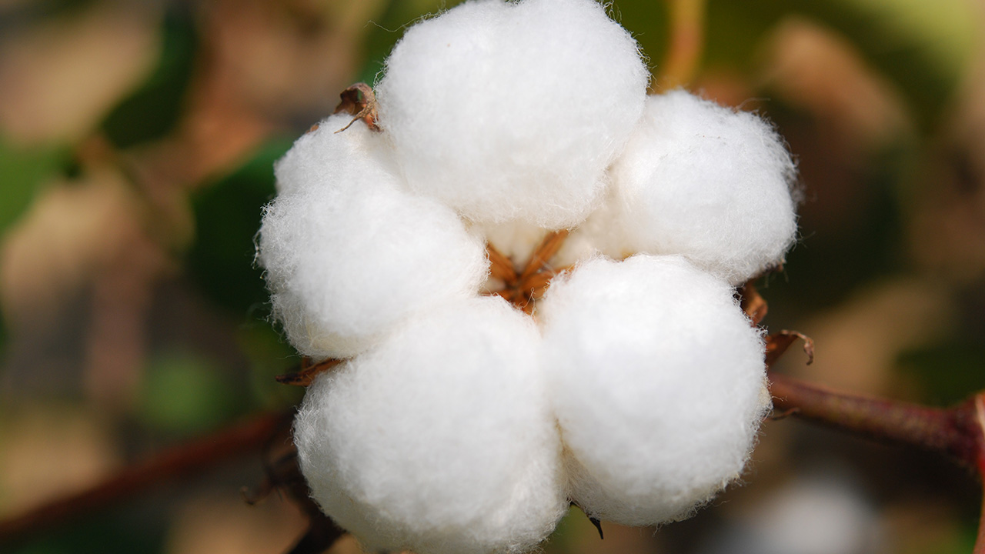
the cotton lock located at (650, 386) est. width - 2.8 centimetres
lens-to-cotton lock located at (650, 386) distance - 11.7 centimetres
